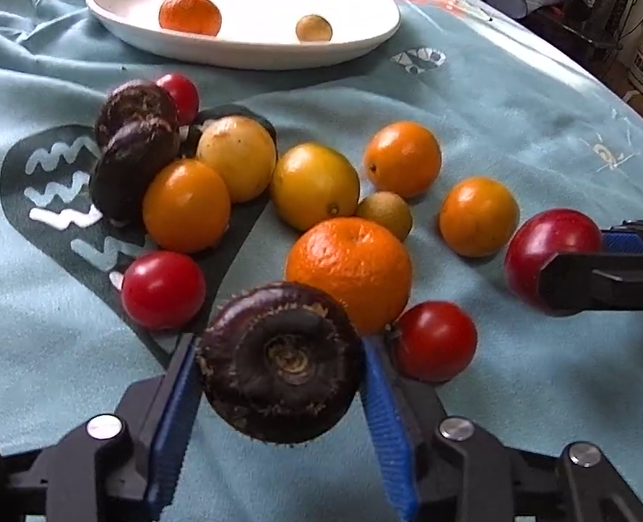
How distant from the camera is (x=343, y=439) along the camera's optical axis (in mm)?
143

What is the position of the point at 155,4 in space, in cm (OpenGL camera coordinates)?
(-13.7, 21.7, -31.1)

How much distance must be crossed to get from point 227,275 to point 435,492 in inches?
4.99

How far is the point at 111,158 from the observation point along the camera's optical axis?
0.152m

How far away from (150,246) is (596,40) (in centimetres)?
114.1

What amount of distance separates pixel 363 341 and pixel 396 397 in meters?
0.028

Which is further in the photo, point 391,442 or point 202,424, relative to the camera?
point 202,424

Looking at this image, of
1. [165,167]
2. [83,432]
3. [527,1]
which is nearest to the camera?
[83,432]

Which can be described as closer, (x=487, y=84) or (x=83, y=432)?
(x=83, y=432)

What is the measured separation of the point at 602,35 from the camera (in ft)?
3.026

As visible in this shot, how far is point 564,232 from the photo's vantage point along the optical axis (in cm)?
13.5

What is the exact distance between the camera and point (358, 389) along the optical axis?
120 millimetres

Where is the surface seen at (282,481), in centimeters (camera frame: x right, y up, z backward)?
(-1.1, -7.2, -13.1)

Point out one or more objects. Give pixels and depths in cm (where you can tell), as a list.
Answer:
- dark brown water chestnut [280, 362]
- small yellow fruit [313, 27]: 28.8 cm

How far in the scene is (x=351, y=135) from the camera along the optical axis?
0.805ft

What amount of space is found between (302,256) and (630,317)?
180mm

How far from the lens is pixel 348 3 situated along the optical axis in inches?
14.21

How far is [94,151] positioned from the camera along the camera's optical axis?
20.3 centimetres
